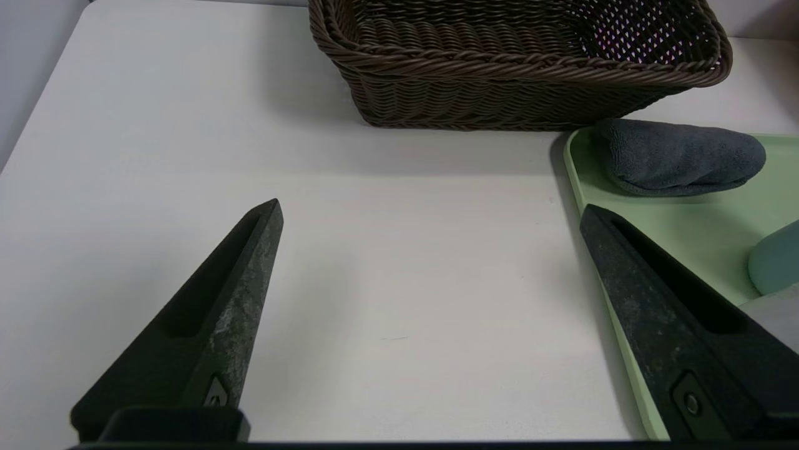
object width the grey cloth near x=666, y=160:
2 in
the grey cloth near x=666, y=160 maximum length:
5 in
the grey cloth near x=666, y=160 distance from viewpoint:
12 in
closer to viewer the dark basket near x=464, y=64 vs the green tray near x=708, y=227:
the dark basket
